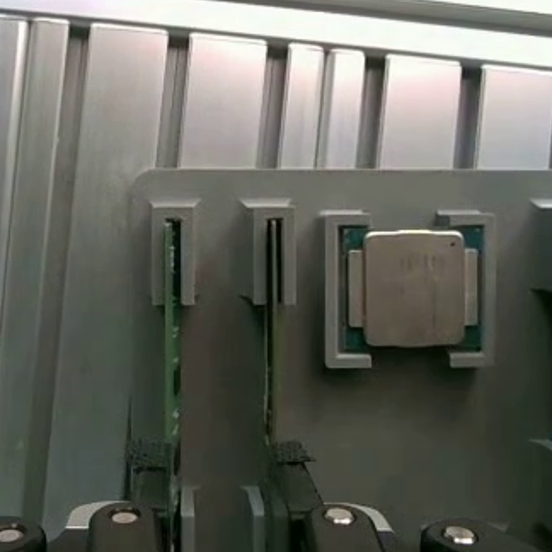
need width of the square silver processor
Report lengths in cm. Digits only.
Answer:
3.8
